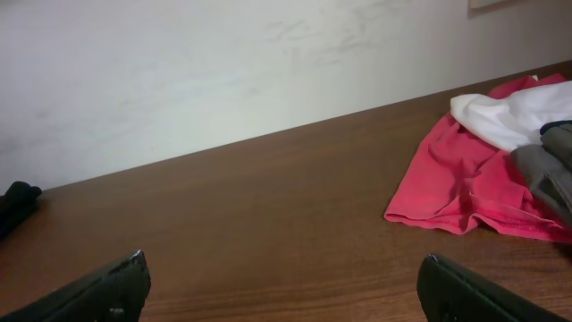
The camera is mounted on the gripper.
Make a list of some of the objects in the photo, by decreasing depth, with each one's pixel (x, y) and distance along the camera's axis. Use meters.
- black cloth: [19, 202], 0.613 m
- white cloth: [516, 121], 0.389 m
- red cloth: [455, 182], 0.350 m
- gray cloth: [558, 140], 0.304 m
- gray cloth: [549, 180], 0.283 m

